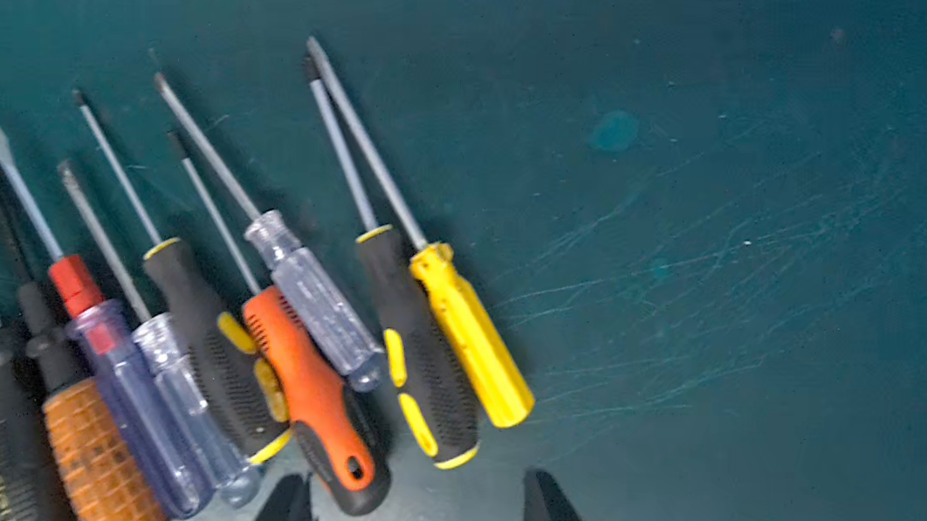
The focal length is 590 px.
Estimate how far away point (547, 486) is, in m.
0.091
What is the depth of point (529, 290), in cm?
23.6
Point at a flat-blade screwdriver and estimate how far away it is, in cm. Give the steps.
Pixel: (504, 394)
Endpoints: (314, 38), (519, 421)
Apparent span = √((519 − 314)² + (421 − 38)²) = 434 px
Real span ≈ 16.1 cm
Depth = focal length × real span / apparent span = 590 × 16.1 / 434 = 21.9 cm
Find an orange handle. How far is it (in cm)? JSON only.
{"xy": [312, 390], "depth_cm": 21.6}
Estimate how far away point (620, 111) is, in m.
0.239
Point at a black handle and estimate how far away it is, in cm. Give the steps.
Pixel: (225, 357)
Endpoints: (165, 241), (274, 453)
Apparent span = √((274 − 165)² + (453 − 241)²) = 238 px
Real span ≈ 8.4 cm
Depth = focal length × real span / apparent span = 590 × 8.4 / 238 = 20.8 cm
